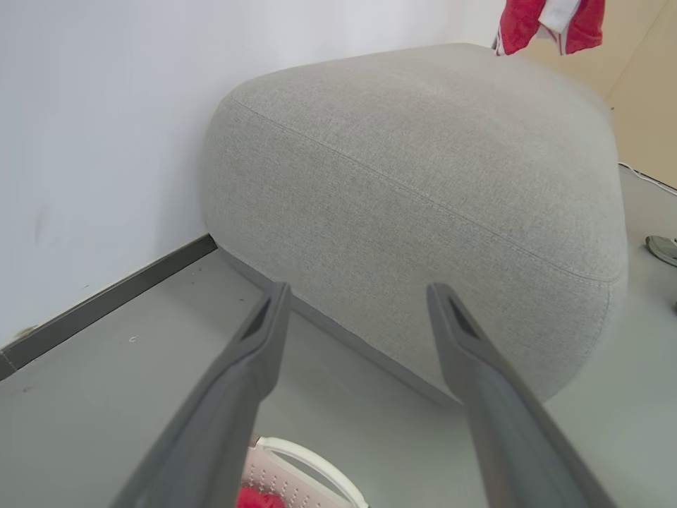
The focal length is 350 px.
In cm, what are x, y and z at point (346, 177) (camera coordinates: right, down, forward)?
(0.9, -8.2, 37.0)

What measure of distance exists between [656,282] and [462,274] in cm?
99.2

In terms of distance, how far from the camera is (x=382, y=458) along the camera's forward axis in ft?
1.54

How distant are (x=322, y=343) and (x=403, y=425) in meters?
0.18

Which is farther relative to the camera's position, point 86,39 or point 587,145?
point 587,145

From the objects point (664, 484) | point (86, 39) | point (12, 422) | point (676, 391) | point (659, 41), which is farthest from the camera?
point (659, 41)

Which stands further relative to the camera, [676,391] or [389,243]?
[676,391]

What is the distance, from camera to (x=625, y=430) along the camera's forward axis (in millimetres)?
571

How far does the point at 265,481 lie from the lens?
1.067 ft

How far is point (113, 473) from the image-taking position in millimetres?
405

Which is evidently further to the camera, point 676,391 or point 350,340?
point 676,391

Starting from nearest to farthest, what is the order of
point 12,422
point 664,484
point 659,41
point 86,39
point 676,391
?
1. point 86,39
2. point 12,422
3. point 664,484
4. point 676,391
5. point 659,41

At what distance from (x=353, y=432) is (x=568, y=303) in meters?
0.33

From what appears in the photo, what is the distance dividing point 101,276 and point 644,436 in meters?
0.94

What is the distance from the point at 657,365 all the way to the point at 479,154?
0.73 metres

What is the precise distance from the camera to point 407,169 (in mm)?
354

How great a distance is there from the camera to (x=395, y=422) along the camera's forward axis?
50.8 centimetres

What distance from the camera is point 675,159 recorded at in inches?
55.42

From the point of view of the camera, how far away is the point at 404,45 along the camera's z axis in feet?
2.65

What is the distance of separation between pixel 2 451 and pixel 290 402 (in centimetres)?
33.0

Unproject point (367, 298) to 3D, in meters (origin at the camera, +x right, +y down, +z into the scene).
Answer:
(0.035, 0.052, 0.411)

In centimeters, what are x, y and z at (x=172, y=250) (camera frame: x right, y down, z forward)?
(-28.0, -0.6, 60.4)

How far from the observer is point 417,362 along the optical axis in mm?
423
